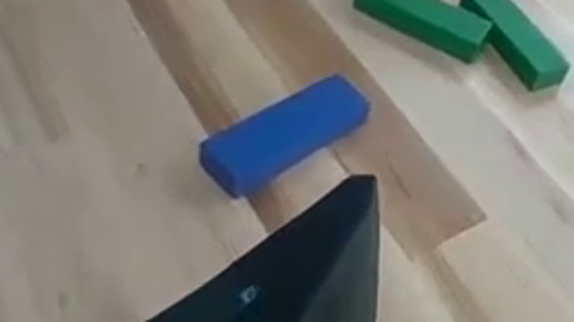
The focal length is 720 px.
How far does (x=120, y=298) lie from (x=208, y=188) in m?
0.056

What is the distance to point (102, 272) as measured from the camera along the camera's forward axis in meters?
0.284

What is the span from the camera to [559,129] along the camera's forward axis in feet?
1.137

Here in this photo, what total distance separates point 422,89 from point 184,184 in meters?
0.126

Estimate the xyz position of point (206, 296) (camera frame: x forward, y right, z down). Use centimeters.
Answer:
(7.4, -0.7, 1.3)

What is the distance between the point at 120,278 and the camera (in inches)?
11.11

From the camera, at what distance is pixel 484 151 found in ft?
1.096

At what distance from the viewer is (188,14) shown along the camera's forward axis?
380mm

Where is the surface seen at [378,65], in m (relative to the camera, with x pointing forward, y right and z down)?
(0.367, 0.047, -0.049)

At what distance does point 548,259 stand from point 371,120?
104 mm

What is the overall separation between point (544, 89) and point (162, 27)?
0.198m

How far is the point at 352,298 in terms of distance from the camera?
0.087 m

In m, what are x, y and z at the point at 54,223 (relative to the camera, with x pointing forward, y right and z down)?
(0.296, -0.082, 0.022)

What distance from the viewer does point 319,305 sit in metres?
0.073

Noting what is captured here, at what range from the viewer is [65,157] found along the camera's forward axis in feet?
1.037

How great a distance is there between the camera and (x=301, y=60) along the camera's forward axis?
1.196ft

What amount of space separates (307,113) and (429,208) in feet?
0.220

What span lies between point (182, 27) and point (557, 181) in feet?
0.653
